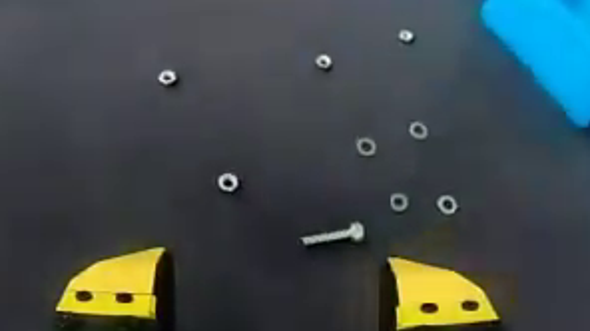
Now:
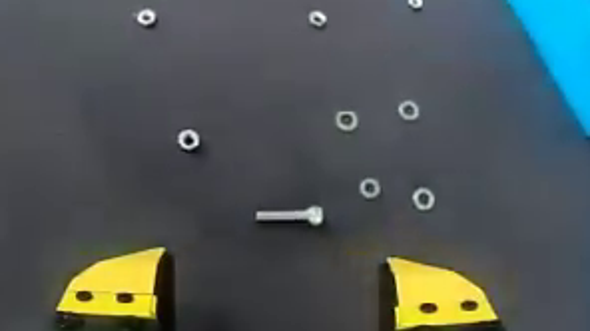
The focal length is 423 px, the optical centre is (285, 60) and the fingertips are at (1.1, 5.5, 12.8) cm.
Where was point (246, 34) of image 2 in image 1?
[260, 83]
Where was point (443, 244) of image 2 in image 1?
[470, 241]
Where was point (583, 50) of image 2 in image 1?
[562, 53]
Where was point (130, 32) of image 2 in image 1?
[152, 92]
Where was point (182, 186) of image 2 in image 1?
[225, 224]
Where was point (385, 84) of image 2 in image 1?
[393, 110]
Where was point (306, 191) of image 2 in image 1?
[343, 212]
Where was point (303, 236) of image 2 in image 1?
[343, 253]
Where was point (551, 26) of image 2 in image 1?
[529, 38]
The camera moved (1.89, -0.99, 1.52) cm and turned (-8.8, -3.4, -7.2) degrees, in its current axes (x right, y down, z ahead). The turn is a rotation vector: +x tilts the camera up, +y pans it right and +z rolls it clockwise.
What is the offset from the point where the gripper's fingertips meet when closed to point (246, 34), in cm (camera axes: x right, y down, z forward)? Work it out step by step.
In image 1: (260, 83)
Lens distortion: small
Corrected for the turn = (260, 83) rotated by (8.8, 3.4, 7.2) degrees = (286, 16)
Disparity in x = 286 - 246 = 40 px
Pixels from centre = 286 - 285 = 1 px
Depth = (focal length * move right - pixels from centre * move ahead) / disparity = (423 * 1.89 - 1 * 1.52) / 40 = (799.47 - 1.52) / 40 = 797.95 / 40 = 19.9 cm
Right of the camera = (x - centre x) * depth / focal length = (246 - 285) * 19.9 / 423 = -1.8 cm
Down from the camera = (y - centre y) * depth / focal length = (34 - 60) * 19.9 / 423 = -1.2 cm
Offset = (right, down, depth) - fingertips = (-1.8, -1.2, 19.9) - (1.1, 5.5, 12.8) = (-2.9, -6.7, 7.1) cm
Would the fingertips close on that exact spot? no
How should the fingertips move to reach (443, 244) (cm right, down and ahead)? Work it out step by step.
In image 1: (470, 241)
Lens distortion: too large to triangulate
Estimated depth ≈ 15.4 cm
Right of the camera ≈ 6.5 cm
Down from the camera ≈ 7.6 cm
Offset = (right, down, depth) - fingertips = (6.5, 7.6, 15.4) - (1.1, 5.5, 12.8) = (5.4, 2.1, 2.6) cm
Would the fingertips close on that exact spot? no
